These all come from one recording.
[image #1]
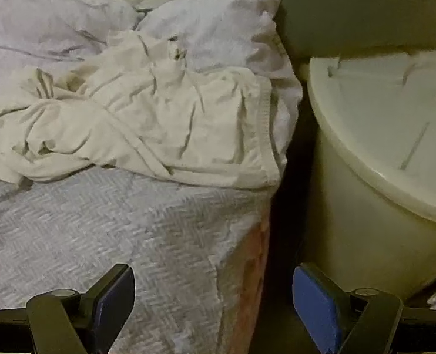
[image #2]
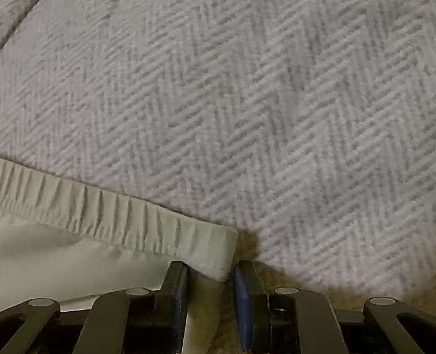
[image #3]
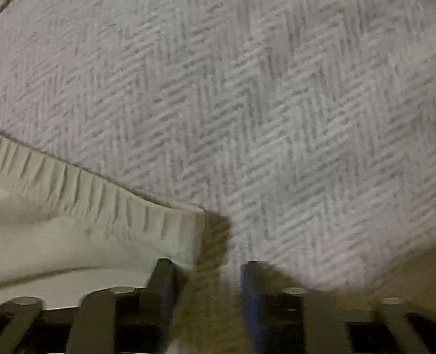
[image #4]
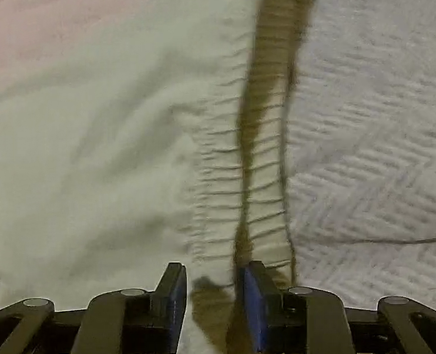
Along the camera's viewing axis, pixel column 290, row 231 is 165 millimeters out.
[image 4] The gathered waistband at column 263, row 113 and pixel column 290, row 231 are 52 millimeters apart.
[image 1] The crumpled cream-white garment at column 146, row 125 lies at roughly 561 millimeters from the camera.
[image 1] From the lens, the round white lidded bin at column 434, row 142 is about 575 millimeters away.
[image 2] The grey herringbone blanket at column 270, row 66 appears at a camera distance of 168 millimeters.
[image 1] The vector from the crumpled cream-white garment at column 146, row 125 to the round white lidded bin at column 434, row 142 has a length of 402 millimeters.
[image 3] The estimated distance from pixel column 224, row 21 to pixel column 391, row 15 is 76 millimeters.
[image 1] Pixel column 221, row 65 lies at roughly 597 millimeters from the camera.
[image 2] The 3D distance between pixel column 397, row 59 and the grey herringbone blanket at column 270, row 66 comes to 51 millimeters.
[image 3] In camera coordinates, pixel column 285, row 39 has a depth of 181 millimeters.
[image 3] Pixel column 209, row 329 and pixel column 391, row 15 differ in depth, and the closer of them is pixel column 209, row 329.
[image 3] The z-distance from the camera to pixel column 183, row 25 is 189 millimeters.
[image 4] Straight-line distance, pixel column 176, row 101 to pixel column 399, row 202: 118 millimeters.
